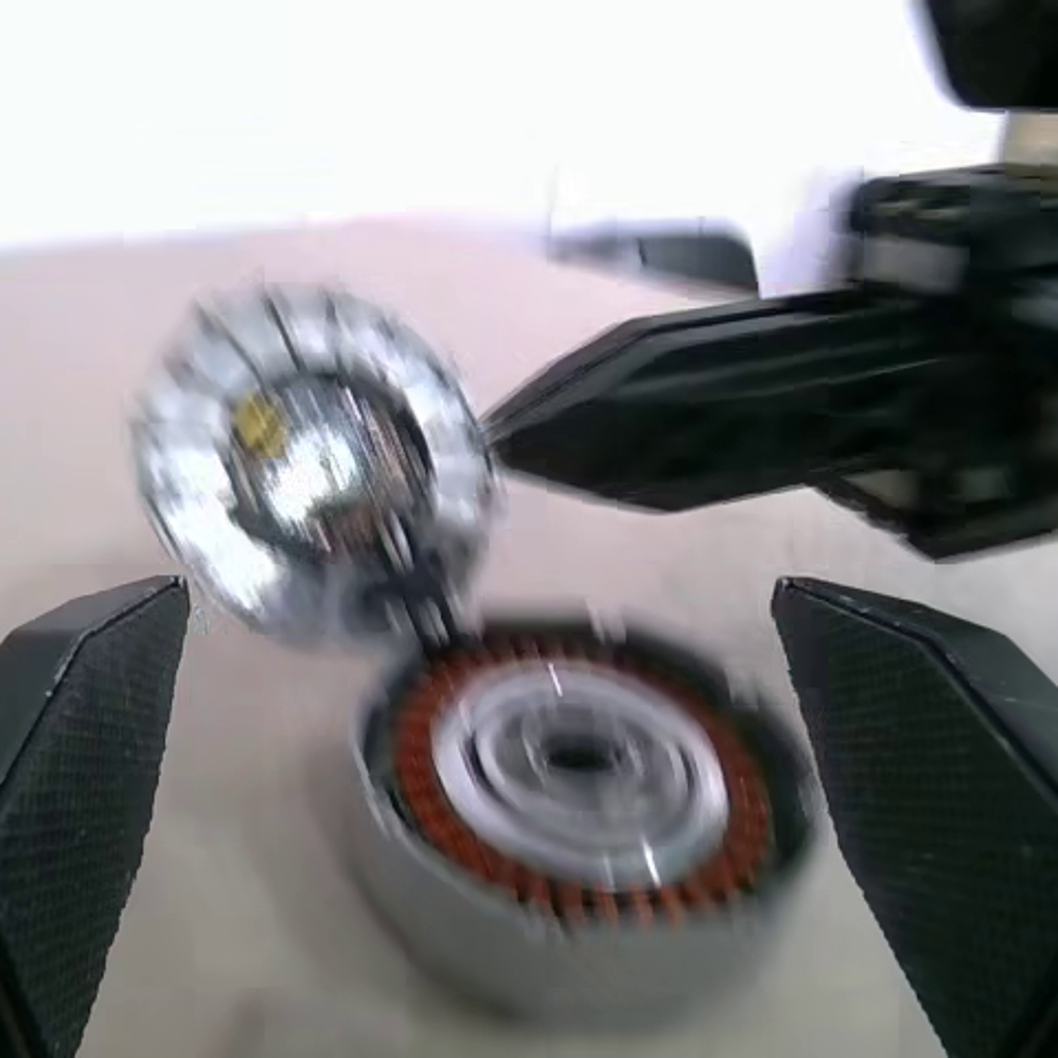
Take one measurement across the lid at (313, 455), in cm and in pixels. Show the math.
Real span ≈ 8.6 cm
Edges: (302, 288), (327, 640)
Apparent span = √((327 - 302)² + (640 - 288)²) = 353 px
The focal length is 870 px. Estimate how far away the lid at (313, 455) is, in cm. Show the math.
Depth = focal length × real span / apparent span = 870 × 8.6 / 353 = 21.2 cm
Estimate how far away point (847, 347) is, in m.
0.133
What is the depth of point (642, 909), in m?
0.148
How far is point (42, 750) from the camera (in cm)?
6.5
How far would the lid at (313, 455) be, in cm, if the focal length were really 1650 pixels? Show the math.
Depth = focal length × real span / apparent span = 1650 × 8.6 / 353 = 40.2 cm
